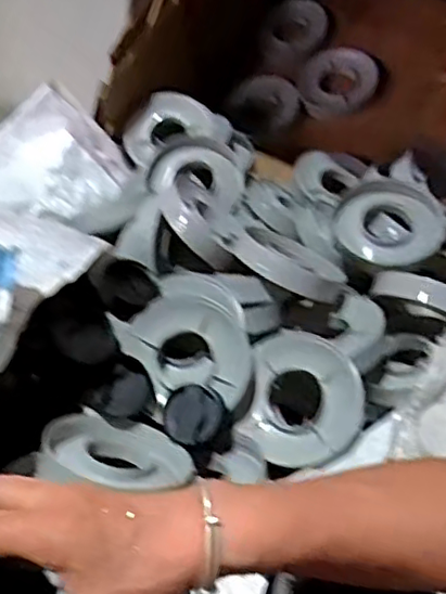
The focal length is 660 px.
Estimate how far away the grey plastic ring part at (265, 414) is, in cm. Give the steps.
Edge pixels: (301, 331), (301, 469)
Real size ≈ 16.5 cm
Size in the image = 469 - 331 = 138 px
Depth = focal length * real size / size in the image = 660 * 16.5 / 138 = 78.9 cm
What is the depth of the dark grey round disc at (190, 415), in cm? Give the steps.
Edge pixels: (194, 384), (194, 447)
Real size ≈ 7.1 cm
Size in the image = 447 - 384 = 63 px
Depth = focal length * real size / size in the image = 660 * 7.1 / 63 = 74.4 cm
